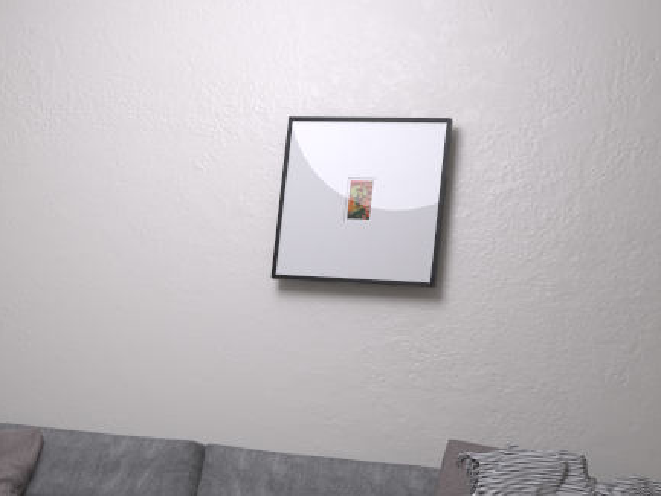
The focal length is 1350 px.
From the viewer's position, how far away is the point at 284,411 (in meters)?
4.67

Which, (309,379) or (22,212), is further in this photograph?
(22,212)

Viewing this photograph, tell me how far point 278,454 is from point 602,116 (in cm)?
153

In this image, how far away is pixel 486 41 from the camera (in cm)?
473

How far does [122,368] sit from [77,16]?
4.53ft

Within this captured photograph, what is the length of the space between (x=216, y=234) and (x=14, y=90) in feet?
3.44

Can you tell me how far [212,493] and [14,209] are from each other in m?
1.50

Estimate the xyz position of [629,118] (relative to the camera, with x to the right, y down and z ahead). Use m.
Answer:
(0.96, -0.41, 4.54)

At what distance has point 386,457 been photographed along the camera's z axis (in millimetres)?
4544

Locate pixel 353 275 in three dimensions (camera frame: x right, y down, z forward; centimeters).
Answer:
(8, 10, 463)

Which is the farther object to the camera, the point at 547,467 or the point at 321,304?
the point at 321,304

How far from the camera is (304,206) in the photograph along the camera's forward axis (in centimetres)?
473

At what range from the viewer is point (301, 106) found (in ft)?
16.0

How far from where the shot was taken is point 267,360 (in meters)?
4.73

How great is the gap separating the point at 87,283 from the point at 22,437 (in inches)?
28.9

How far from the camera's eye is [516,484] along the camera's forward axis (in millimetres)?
3909

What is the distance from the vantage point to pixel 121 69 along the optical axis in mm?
5116

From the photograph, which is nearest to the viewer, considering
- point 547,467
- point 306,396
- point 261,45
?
point 547,467

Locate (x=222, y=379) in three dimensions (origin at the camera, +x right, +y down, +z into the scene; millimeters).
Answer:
(-384, 464, 4763)

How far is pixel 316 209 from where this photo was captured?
472cm

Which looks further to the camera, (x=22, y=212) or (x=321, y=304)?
(x=22, y=212)

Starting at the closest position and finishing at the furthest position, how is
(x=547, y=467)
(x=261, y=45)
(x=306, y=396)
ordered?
(x=547, y=467) < (x=306, y=396) < (x=261, y=45)

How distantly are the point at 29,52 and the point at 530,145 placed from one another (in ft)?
6.48
